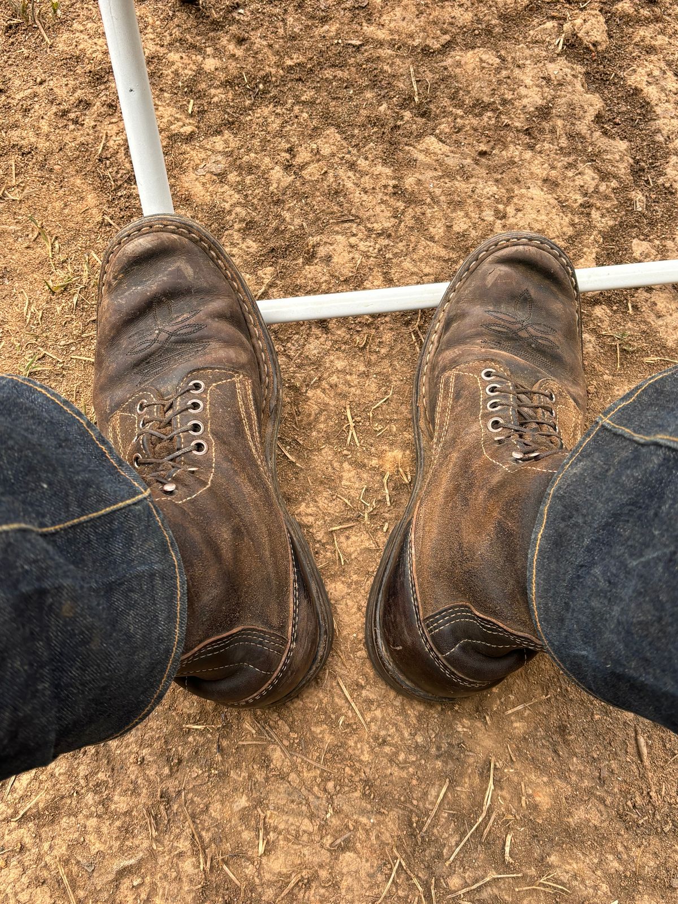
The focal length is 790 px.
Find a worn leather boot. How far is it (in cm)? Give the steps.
Position in the image: (210, 459)
Endpoints: (148, 220), (275, 700)
Size in the image = √((275 − 148)² + (700 − 220)²) = 497 px
True size ≈ 30.0 cm
Distance = focal length × true size ÷ size in the image = 790 × 30.0 ÷ 497 = 47.7 cm
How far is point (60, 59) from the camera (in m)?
0.58
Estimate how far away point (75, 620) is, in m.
0.30
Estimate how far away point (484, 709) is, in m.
0.50
